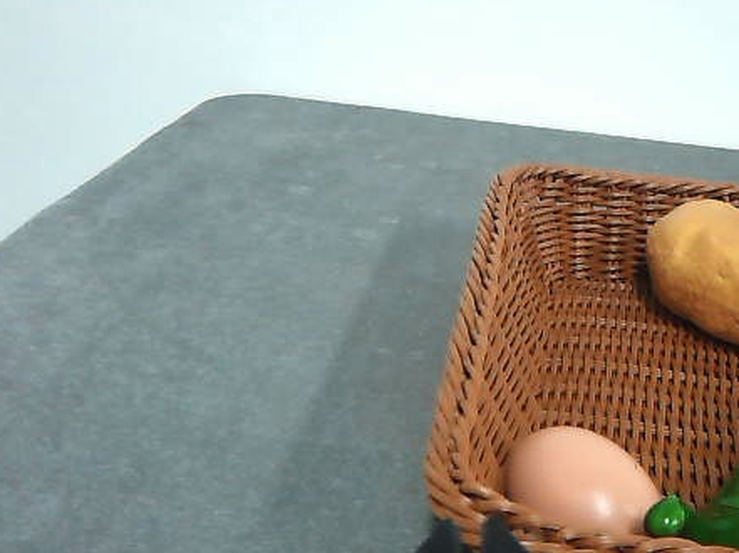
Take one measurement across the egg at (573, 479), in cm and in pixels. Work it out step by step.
Actual size: about 4.8 cm
Endpoints: (514, 448), (645, 517)
Size in pixels = sqrt((645 - 514)^2 + (517 - 448)^2) = 148 px
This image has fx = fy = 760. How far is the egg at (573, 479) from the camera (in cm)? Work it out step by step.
Depth = focal length * actual size / size in pixels = 760 * 4.8 / 148 = 24.6 cm
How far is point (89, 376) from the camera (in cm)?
33.7
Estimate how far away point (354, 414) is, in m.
0.331
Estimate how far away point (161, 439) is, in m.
0.307
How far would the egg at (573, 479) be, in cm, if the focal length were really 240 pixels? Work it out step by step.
Depth = focal length * actual size / size in pixels = 240 * 4.8 / 148 = 7.8 cm
